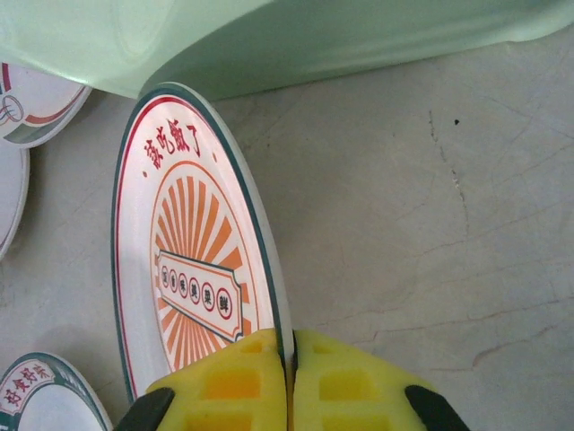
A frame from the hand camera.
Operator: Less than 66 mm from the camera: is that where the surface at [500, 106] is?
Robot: no
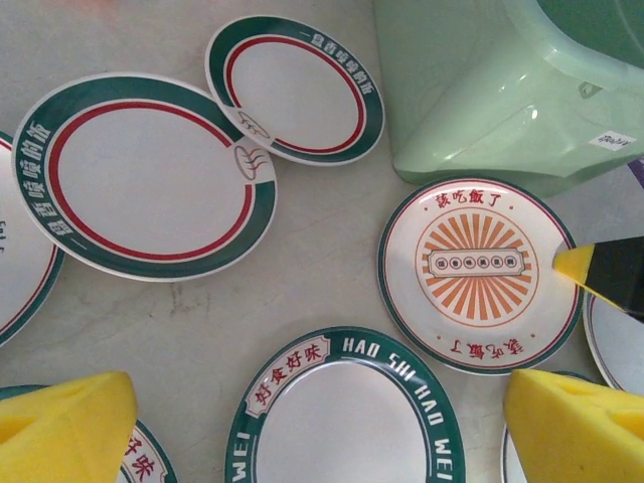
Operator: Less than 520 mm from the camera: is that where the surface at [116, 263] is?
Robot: yes
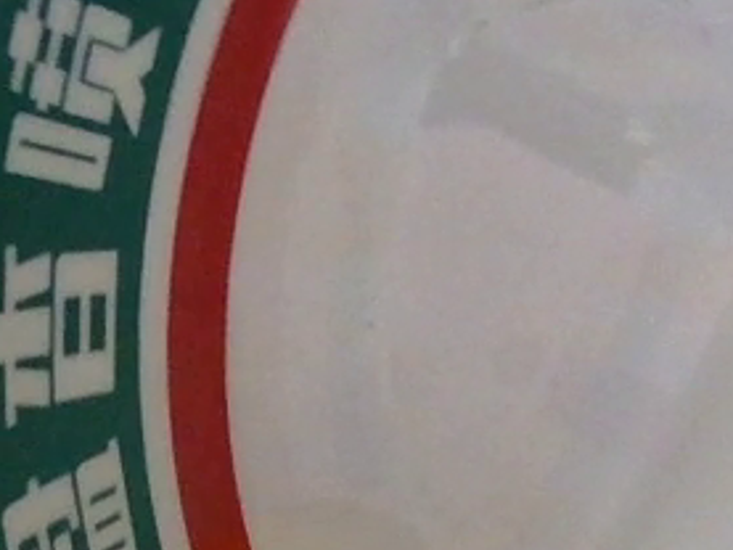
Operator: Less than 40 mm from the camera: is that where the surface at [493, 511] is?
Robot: no
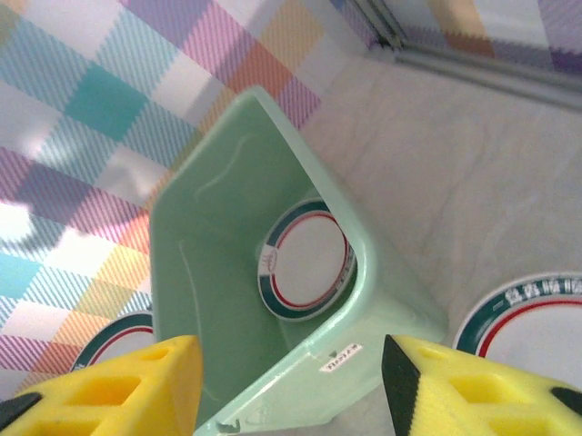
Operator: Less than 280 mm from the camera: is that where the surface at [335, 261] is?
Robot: no
